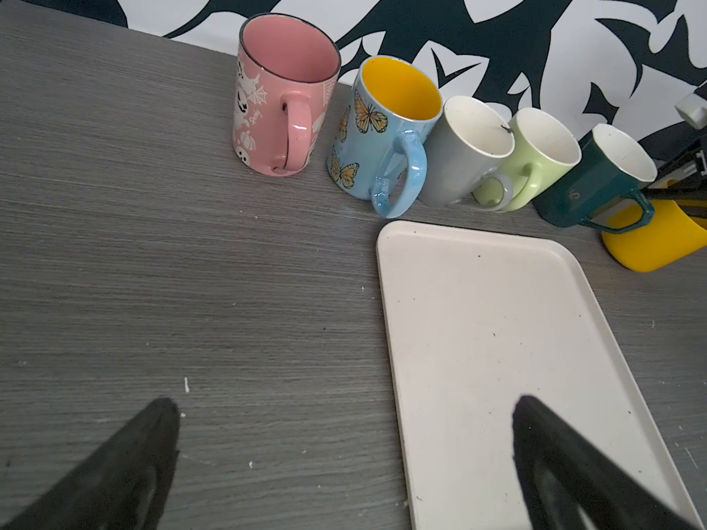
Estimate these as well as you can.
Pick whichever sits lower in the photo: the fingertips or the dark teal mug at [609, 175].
the fingertips
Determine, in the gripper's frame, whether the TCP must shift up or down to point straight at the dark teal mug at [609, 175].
down
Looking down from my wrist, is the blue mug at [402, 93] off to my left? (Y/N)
N
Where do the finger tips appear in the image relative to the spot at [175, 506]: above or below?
above
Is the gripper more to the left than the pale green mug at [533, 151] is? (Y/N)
Y
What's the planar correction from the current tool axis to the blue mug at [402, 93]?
0.065 m right and 0.038 m up
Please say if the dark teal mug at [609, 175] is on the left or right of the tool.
right
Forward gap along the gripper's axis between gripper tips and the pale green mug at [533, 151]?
~0.290 m
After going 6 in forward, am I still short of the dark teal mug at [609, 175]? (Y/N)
Y
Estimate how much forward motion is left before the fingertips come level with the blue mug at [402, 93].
~0.307 m
